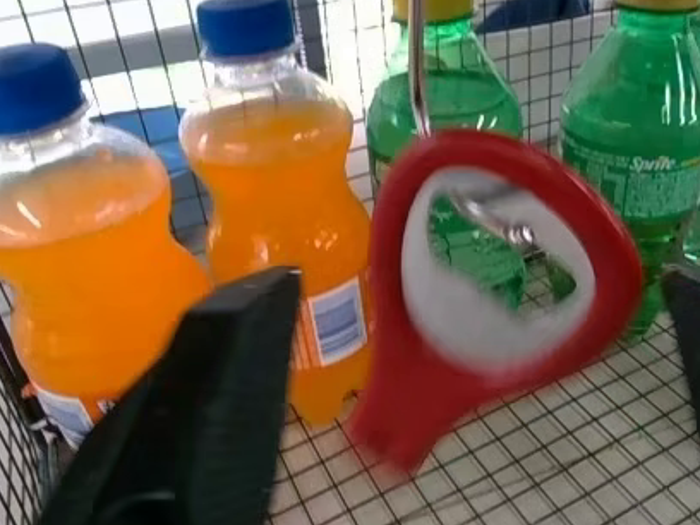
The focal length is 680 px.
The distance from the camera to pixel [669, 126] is 0.243 m.
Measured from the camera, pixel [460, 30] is 0.242 m away.
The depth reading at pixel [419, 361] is 0.129 m.
